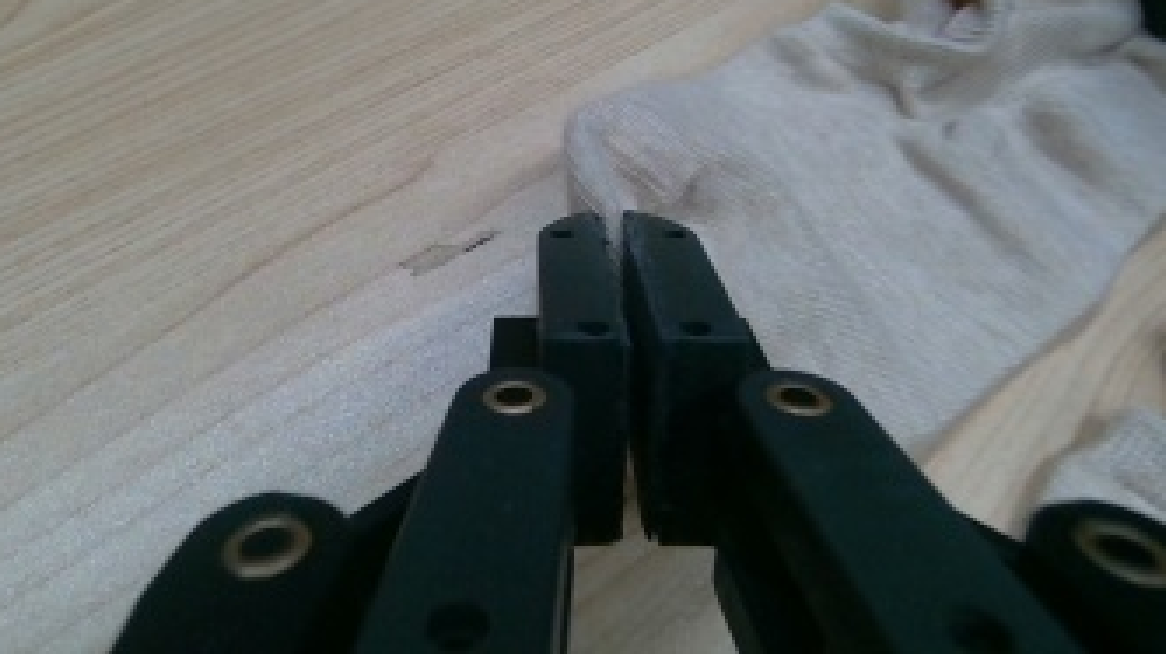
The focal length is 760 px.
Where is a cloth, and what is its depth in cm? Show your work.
Location: (919, 169)
Edge pixels: (802, 26), (1081, 316)
Size in pixels = √((1081 − 802)² + (316 − 26)²) = 402 px
Real size ≈ 8.1 cm
Depth = focal length × real size ÷ size in pixels = 760 × 8.1 ÷ 402 = 15.3 cm
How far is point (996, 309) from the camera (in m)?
0.127
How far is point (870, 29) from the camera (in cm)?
16.7
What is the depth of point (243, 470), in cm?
11.8
